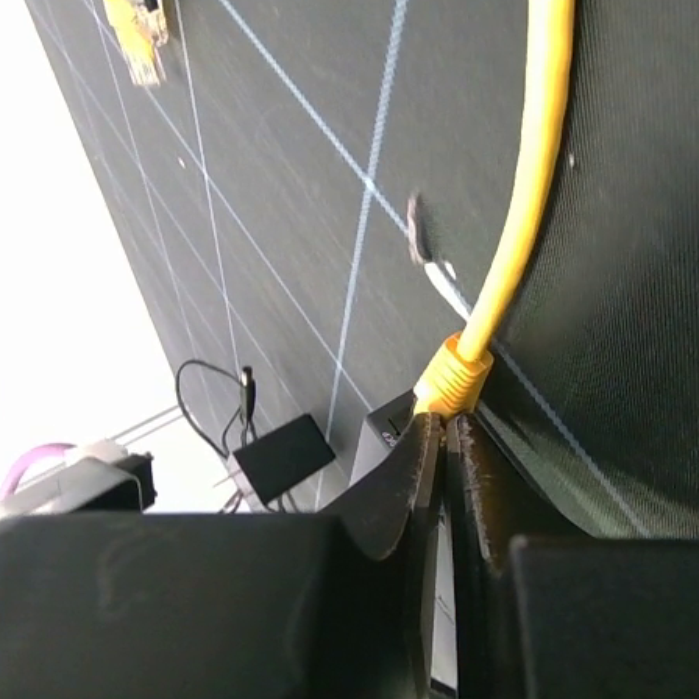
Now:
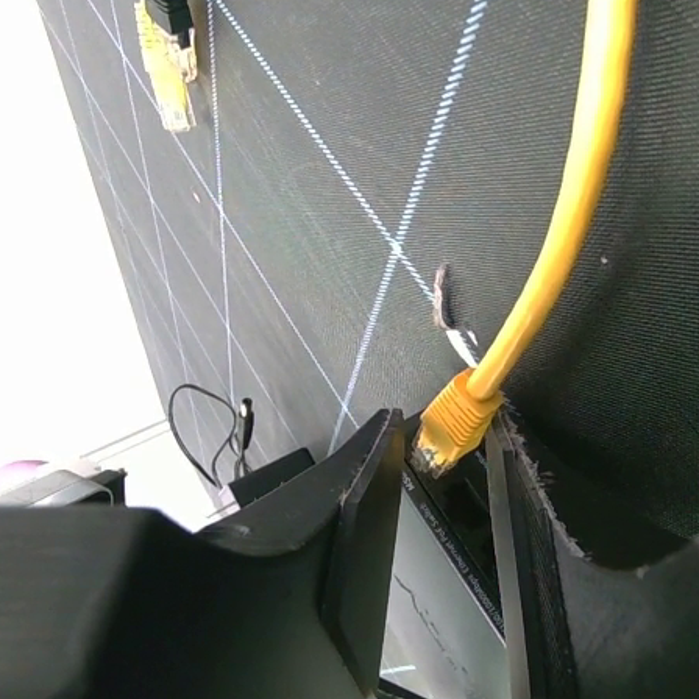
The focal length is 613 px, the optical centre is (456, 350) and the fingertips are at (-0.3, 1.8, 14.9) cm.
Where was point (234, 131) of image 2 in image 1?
[207, 85]
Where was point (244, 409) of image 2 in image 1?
[244, 378]
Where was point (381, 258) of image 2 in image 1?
[356, 197]
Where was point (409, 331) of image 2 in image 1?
[390, 272]
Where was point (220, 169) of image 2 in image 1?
[199, 130]
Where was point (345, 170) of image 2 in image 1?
[313, 106]
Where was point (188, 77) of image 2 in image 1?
[159, 40]
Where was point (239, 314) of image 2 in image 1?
[234, 281]
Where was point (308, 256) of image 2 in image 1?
[289, 208]
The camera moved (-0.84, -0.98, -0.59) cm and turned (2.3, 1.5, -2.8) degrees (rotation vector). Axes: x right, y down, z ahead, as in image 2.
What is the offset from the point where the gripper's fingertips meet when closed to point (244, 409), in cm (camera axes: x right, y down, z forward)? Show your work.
In image 1: (244, 378)
Lens distortion: small
Without the rotation = (244, 378) rotated by (-2.3, -1.5, 2.8) degrees = (224, 392)
Shift in x = 224 − 244 = -20 px
Pixels from centre = 224 − 456 = -232 px
Depth = (focal length × move right − pixels from centre × move ahead) ÷ shift = (613 × (-0.84) − (-232) × (-0.59)) ÷ (-20) = (-514.92 − 136.88) ÷ (-20) = -651.8 ÷ (-20) = 32.6 cm
Right of the camera = (x − centre x) × depth ÷ focal length = (244 − 456) × 32.6 ÷ 613 = -11.3 cm
Down from the camera = (y − centre y) × depth ÷ focal length = (409 − 350) × 32.6 ÷ 613 = 3.1 cm
From the fingertips = (right, down, depth) − fingertips = (-11.3, 3.1, 32.6) − (-0.3, 1.8, 14.9) = (-11.0, 1.3, 17.7) cm
Between the fingers? no
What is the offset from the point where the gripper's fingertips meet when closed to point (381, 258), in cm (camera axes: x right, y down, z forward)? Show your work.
In image 1: (356, 197)
Lens distortion: small
Without the rotation = (356, 197) rotated by (-2.3, -1.5, 2.8) degrees = (347, 217)
Shift in y = 217 − 258 = -41 px
Pixels from centre = 217 − 350 = -133 px
Depth = (focal length × move down − pixels from centre × move ahead) ÷ shift = (613 × (-0.98) − (-133) × (-0.59)) ÷ (-41) = (-600.74 − 78.47) ÷ (-41) = -679.21 ÷ (-41) = 16.6 cm
Right of the camera = (x − centre x) × depth ÷ focal length = (381 − 456) × 16.6 ÷ 613 = -2.0 cm
Down from the camera = (y − centre y) × depth ÷ focal length = (258 − 350) × 16.6 ÷ 613 = -2.5 cm
From the fingertips = (right, down, depth) − fingertips = (-2.0, -2.5, 16.6) − (-0.3, 1.8, 14.9) = (-1.7, -4.3, 1.7) cm
Between the fingers? no
